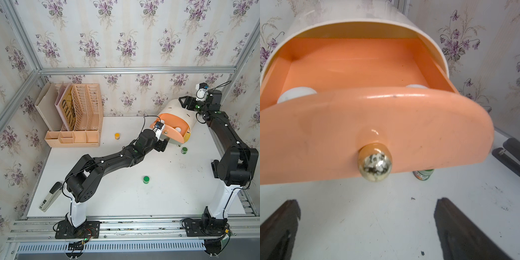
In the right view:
Q1. How much approach distance remains between the fingertips and the peach drawer @ (360,129)? Round it.
A1. 0.02 meters.

Q2. on the wrist cam picture how far up or down is the peach drawer @ (360,129) from where the fingers aim
Round it.
A2. 0.03 meters up.

Q3. Give me the fingertip distance to the knob @ (374,165). Round it.
A3. 0.02 meters.

